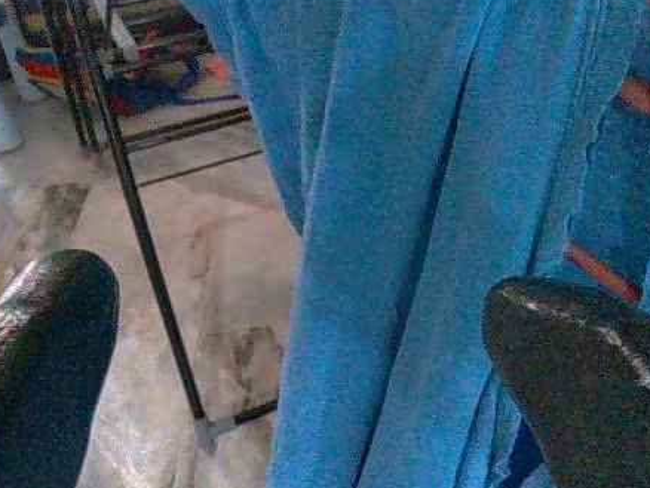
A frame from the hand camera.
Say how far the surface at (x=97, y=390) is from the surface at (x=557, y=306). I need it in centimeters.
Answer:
6.9
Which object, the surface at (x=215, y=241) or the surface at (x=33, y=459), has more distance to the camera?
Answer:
surface at (x=215, y=241)
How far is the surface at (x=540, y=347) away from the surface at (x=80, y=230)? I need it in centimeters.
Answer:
122.6
